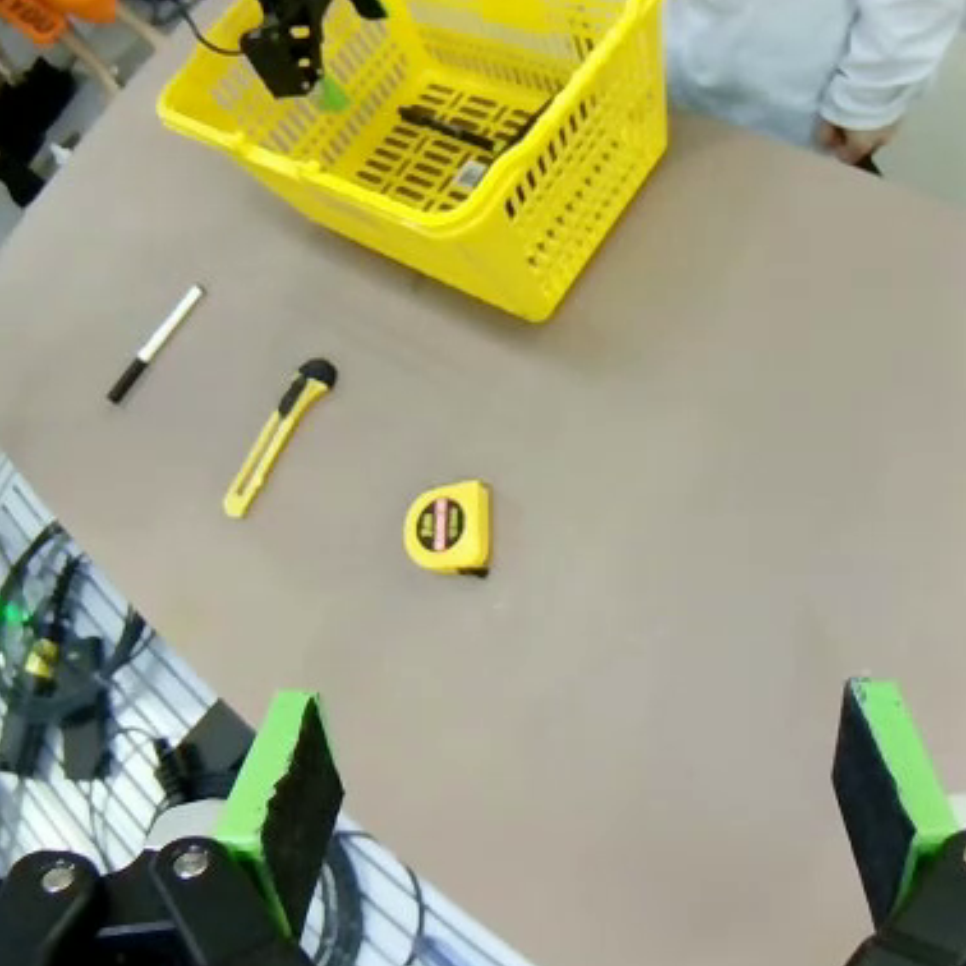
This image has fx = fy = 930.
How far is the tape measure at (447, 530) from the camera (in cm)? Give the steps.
Physical size ~ 5.8 cm
Endpoints: (447, 486), (447, 571)
Size in the image = 571 - 486 = 85 px
Distance from the camera = focal length * physical size / size in the image = 930 * 5.8 / 85 = 63.5 cm
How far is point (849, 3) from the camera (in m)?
0.806
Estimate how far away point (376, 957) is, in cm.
66.8
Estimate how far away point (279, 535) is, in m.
0.682
